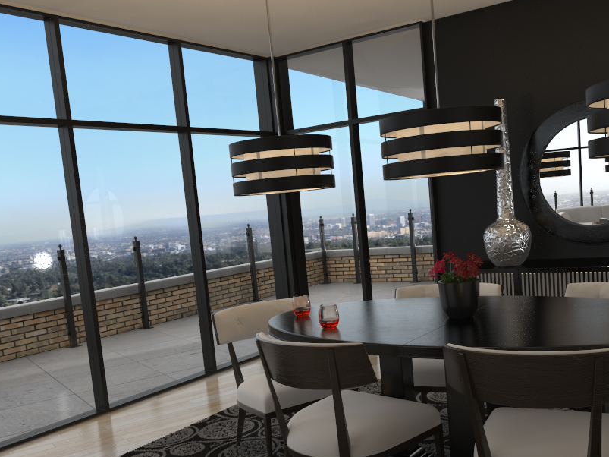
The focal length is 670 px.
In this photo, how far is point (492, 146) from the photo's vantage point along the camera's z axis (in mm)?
3103

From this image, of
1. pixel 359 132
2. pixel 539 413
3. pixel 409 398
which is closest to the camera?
pixel 539 413

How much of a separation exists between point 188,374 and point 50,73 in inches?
97.4

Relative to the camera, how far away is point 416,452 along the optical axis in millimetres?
3216

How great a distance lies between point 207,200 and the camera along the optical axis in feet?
18.8

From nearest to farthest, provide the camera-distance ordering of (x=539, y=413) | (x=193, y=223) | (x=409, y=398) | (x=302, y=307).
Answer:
(x=539, y=413) < (x=409, y=398) < (x=302, y=307) < (x=193, y=223)

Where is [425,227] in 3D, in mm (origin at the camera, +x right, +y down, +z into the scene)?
(1032, -8, 5724)

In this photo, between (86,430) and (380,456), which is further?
(86,430)

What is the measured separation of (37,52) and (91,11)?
444mm

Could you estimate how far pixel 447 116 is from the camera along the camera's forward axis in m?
2.76

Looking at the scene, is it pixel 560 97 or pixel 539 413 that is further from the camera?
pixel 560 97

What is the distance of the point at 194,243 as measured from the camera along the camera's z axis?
558 centimetres

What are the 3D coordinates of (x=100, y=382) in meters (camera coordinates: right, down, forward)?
(-1.44, 1.09, 4.71)

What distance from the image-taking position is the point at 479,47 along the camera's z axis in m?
5.35

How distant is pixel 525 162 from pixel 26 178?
359 cm

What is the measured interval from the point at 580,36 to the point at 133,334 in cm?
393

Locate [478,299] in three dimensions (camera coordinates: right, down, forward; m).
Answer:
(0.78, 0.32, 2.97)

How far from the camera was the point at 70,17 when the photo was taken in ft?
15.6

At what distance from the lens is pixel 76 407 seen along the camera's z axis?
4.58 m

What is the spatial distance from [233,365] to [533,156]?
9.50ft

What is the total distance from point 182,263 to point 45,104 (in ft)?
5.18

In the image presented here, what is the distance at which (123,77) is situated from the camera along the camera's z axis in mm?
5123

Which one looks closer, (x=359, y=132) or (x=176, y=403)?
(x=176, y=403)
